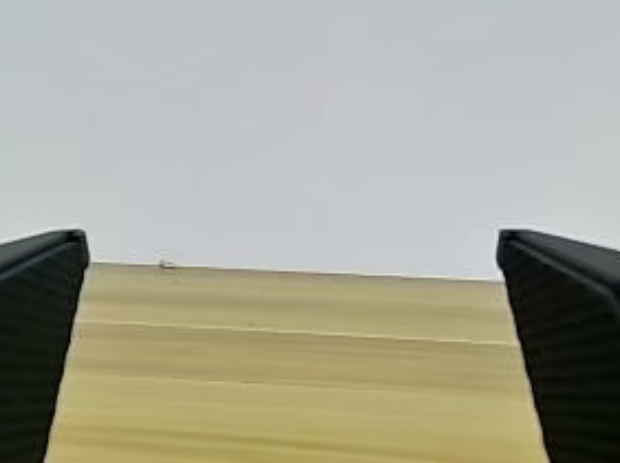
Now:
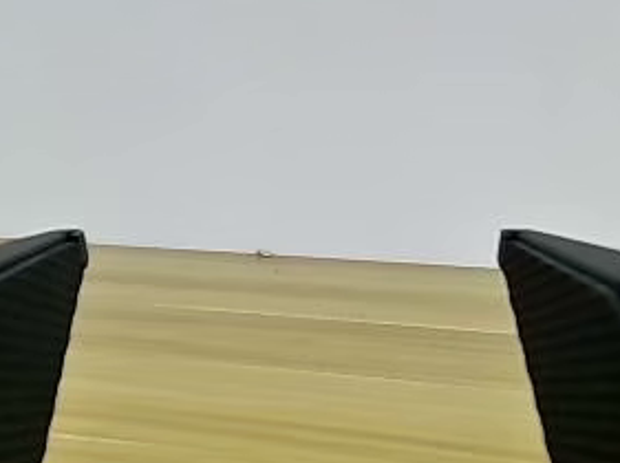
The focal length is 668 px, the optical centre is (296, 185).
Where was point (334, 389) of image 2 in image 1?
[213, 395]
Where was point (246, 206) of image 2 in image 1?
[149, 217]
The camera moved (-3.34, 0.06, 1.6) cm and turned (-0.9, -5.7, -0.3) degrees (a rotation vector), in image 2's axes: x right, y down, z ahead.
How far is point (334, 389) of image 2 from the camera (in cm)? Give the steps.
Same point in image 1: (213, 395)
Lens distortion: small
With the camera's turn undone = (213, 395) rotated by (0.9, 5.7, 0.3) degrees = (279, 382)
Disparity in x = 279 − 334 = -55 px
Pixels from centre = 279 − 296 = -17 px
Depth = (focal length × move right − pixels from centre × move ahead) ÷ disparity = (668 × (-3.34) − (-17) × 1.6) ÷ (-55) = (-2231.12 − (-27.2)) ÷ (-55) = -2203.92 ÷ (-55) = 40.1 cm
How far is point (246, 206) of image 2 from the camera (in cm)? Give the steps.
Same point in image 1: (149, 217)
Lens distortion: small
With the camera's turn undone = (149, 217) rotated by (0.9, 5.7, 0.3) degrees = (217, 205)
Disparity in x = 217 − 246 = -29 px
Pixels from centre = 217 − 296 = -79 px
Depth = (focal length × move right − pixels from centre × move ahead) ÷ disparity = (668 × (-3.34) − (-79) × 1.6) ÷ (-29) = (-2231.12 − (-126.4)) ÷ (-29) = -2104.72 ÷ (-29) = 72.6 cm
